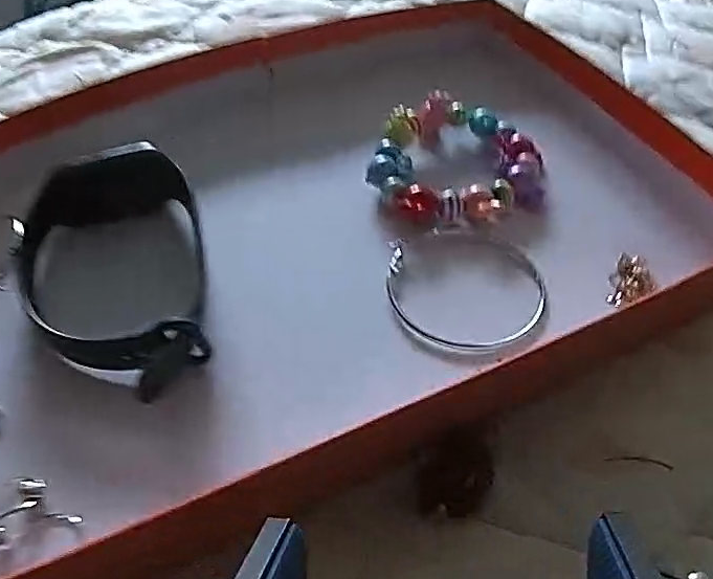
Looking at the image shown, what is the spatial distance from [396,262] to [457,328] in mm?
35

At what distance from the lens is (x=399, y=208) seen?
0.788ft

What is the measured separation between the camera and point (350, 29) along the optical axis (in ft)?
1.010

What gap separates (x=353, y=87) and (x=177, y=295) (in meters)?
0.149

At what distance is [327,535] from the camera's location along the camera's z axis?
0.162 metres

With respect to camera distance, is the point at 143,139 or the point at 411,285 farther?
the point at 143,139

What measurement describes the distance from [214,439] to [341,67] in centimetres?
20.7

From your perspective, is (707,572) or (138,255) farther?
(138,255)

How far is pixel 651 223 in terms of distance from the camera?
0.797ft

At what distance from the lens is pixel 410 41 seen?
1.057 ft

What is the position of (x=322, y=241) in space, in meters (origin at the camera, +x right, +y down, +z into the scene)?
(-0.012, -0.018, 0.236)

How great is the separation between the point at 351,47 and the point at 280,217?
0.119 meters

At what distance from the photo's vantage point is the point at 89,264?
23.2 cm

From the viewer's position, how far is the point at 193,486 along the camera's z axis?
0.172 metres

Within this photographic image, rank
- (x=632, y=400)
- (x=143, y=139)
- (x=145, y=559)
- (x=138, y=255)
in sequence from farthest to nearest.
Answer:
(x=143, y=139) > (x=138, y=255) > (x=632, y=400) > (x=145, y=559)

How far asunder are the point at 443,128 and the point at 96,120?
0.528ft

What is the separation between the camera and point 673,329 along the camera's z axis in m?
0.204

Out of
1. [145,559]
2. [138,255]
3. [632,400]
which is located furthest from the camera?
[138,255]

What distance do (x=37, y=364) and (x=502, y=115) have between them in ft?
0.745

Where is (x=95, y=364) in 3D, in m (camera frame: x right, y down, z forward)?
(-0.083, 0.022, 0.192)

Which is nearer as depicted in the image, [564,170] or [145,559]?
[145,559]

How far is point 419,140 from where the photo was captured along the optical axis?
276mm

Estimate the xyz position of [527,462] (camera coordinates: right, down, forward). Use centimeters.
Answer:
(4.8, 4.9, 17.4)
